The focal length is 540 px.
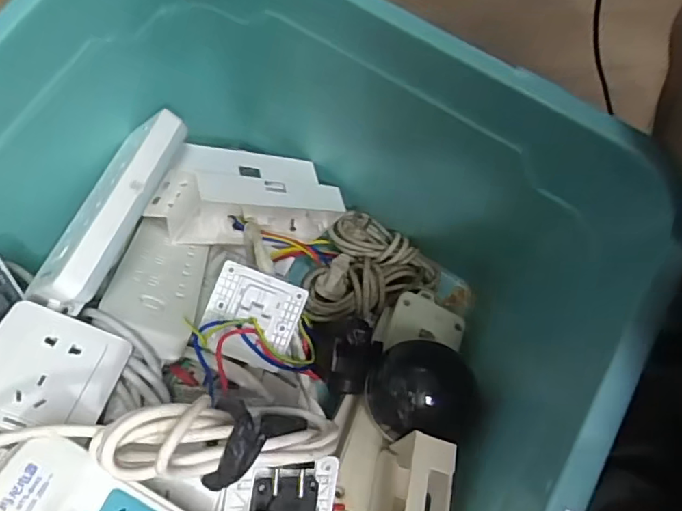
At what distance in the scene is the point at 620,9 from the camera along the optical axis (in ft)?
2.54

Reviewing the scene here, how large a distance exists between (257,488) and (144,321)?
153mm

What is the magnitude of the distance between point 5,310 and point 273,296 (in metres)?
0.21

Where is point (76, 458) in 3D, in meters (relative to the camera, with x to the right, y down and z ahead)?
(-0.153, 0.117, 0.311)

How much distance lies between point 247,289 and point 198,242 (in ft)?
0.39

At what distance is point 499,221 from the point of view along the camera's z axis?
0.49 m

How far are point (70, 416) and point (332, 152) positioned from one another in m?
0.37

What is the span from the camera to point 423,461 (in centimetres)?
40.1

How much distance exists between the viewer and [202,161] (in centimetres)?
51.5

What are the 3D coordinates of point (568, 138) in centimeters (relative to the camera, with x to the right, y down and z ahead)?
(15.4, -7.9, 36.5)

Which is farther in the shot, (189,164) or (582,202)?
(189,164)

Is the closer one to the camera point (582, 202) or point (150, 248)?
point (582, 202)

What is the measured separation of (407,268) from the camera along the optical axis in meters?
0.61

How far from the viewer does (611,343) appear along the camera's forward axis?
0.41m

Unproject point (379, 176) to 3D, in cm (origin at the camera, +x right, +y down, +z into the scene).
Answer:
(4.2, -8.7, 59.2)

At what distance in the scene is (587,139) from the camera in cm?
35.3

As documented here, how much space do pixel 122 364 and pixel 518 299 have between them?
34.5 centimetres

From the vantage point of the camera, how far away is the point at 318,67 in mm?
483

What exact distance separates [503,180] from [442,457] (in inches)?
9.04

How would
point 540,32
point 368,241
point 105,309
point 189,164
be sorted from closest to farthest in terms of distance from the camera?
point 105,309, point 189,164, point 368,241, point 540,32

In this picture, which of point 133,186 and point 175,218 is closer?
point 133,186

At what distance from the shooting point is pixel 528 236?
468 millimetres

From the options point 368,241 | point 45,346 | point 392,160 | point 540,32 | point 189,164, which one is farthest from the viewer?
point 540,32
